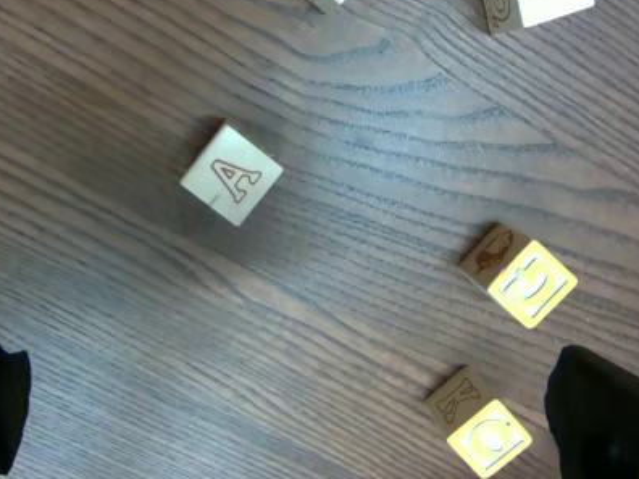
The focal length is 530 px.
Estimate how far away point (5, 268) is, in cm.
23.9
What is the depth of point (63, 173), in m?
0.233
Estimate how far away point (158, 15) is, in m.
0.223
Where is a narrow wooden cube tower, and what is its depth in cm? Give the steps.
Location: (483, 431)
Edges: (450, 445), (500, 402)
Apparent size = √((500 − 450)² + (445 − 402)²) = 66 px
Physical size ≈ 3.0 cm
Distance from the camera = focal length × physical size / apparent size = 530 × 3.0 / 66 = 24.1 cm
